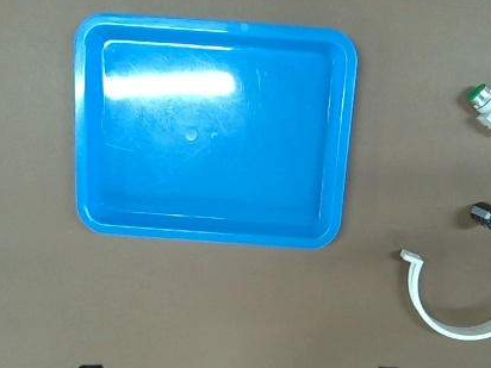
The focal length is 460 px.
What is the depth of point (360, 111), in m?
0.577
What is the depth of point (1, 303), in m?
0.640
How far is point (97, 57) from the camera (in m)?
0.558
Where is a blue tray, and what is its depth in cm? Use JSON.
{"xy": [213, 124], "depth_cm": 58.2}
